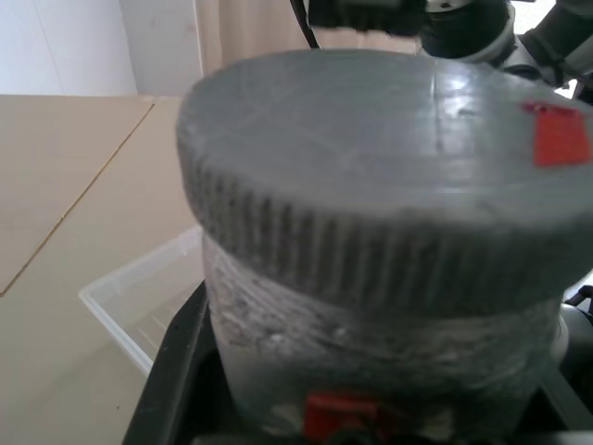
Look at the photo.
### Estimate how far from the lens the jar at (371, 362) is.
55 millimeters

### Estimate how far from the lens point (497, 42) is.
245 millimeters

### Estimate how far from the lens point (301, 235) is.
47 millimeters

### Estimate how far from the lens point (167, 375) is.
64 millimeters

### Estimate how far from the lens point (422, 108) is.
65 millimeters

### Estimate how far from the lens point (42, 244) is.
320 millimeters

